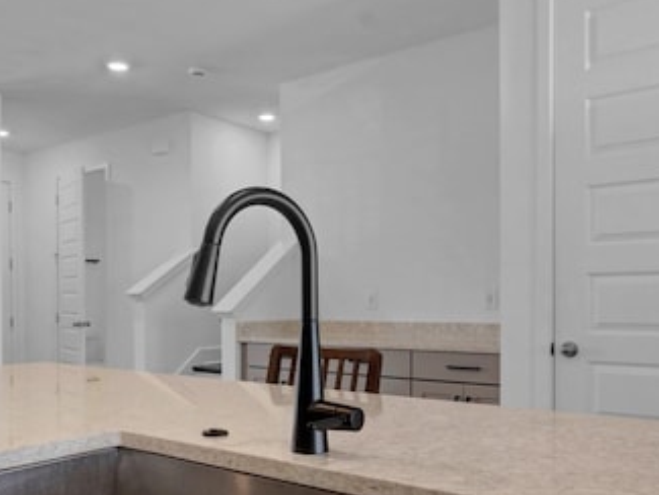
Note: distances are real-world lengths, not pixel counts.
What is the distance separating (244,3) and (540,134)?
1.70m

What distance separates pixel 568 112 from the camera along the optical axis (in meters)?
2.91

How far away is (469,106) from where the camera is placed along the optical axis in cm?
428

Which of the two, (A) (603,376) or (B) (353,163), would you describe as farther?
(B) (353,163)

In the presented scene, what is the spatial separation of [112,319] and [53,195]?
4.78 ft

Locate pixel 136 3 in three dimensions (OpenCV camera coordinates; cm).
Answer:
(-99, -124, 370)

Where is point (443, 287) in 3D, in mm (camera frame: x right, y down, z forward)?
(656, 244, 4311)

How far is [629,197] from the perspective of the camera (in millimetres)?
2762

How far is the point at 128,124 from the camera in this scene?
19.9 ft

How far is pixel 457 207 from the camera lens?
169 inches

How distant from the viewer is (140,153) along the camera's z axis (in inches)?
237

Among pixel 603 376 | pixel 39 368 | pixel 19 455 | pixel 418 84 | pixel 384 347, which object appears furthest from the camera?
pixel 418 84

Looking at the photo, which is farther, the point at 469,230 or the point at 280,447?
the point at 469,230

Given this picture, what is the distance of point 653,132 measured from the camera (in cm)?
273

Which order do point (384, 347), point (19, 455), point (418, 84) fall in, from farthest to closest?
point (418, 84) > point (384, 347) > point (19, 455)

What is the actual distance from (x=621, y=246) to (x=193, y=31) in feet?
8.46

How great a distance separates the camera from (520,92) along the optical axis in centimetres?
305

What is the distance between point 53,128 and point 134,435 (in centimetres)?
561

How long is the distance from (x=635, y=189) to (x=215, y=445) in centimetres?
221

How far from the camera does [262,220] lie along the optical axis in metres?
6.18

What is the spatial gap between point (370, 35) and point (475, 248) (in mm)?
1365

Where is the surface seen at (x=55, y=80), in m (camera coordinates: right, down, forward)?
(-1.88, -1.14, 4.84)

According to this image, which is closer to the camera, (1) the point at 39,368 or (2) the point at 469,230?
(1) the point at 39,368
